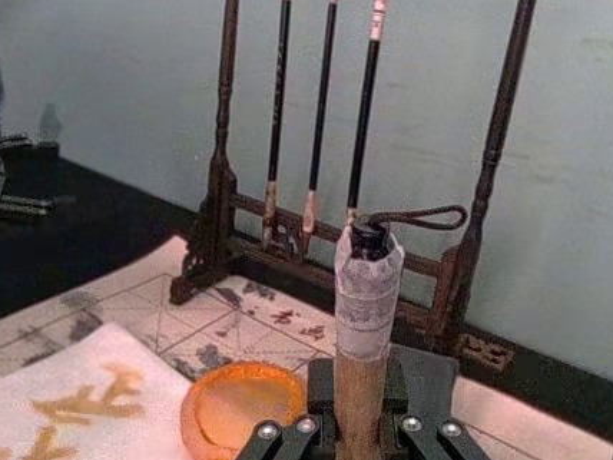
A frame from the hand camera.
Guess how far the point at column 414, row 155 is from the lens. In m, please. Use a full sentence.
The point at column 414, row 155 has a depth from the camera of 0.561 meters.

What's the camera depth reading for the point at column 247, row 219 (m)? Use a full sentence.
Relative to the camera, the point at column 247, row 219 sits at a depth of 0.726 meters.

What's the as-the-crow-flies distance from the point at column 450, row 146 to the point at column 247, row 219 (m)? Use a full sentence.
Measured point to point, the point at column 450, row 146 and the point at column 247, row 219 are 0.294 meters apart.

What depth does the camera see the point at column 529, row 115 at (m)? Use a full sentence.
The distance from the camera to the point at column 529, row 115 comes out to 0.484 meters.

depth of the point at column 546, row 377
In m, please. Use a full sentence.
The point at column 546, row 377 has a depth from the camera of 0.502 meters.

Say whether the point at column 72, row 121 sits closer to the lens than the point at column 410, row 86 does. Answer yes or no.
No

